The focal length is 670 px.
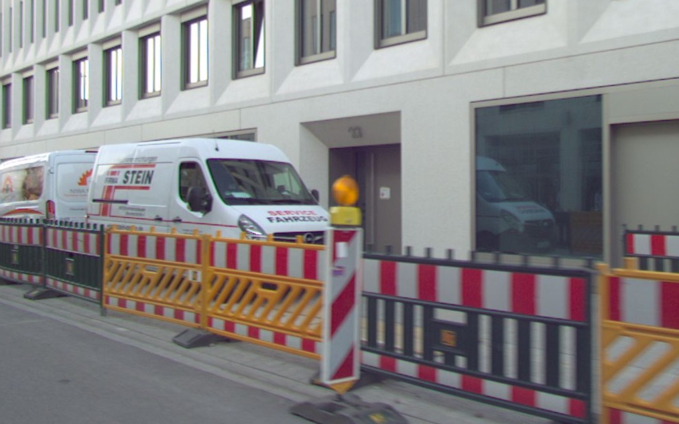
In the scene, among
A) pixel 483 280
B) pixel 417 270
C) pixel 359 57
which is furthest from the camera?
pixel 359 57

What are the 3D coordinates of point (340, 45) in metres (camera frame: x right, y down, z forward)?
(0.04, -4.18, 17.06)

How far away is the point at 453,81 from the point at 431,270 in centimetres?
336

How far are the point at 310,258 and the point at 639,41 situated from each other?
20.8 ft

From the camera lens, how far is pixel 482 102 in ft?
37.0

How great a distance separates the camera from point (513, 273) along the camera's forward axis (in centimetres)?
1090

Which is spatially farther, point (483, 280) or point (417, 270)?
point (417, 270)

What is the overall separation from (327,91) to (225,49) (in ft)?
14.7

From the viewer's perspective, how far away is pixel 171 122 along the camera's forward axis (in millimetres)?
19166

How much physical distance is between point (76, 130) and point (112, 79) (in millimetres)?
2315

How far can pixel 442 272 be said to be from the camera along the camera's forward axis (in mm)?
11942

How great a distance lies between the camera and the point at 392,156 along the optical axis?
14718 mm

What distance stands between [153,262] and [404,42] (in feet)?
24.1

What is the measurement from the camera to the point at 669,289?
9.16 m

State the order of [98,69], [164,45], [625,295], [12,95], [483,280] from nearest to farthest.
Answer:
[625,295], [483,280], [164,45], [98,69], [12,95]

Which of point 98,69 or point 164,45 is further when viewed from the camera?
point 98,69

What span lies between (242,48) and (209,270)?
11.9 metres

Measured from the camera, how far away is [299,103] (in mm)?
14925

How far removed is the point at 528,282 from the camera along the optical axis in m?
10.6

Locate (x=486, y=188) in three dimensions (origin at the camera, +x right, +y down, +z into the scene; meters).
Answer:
(2.55, -0.39, 11.37)

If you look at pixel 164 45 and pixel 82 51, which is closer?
pixel 164 45

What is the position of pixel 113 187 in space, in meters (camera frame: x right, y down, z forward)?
(-3.97, -0.44, 12.13)

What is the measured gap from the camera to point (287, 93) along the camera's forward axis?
15284 mm
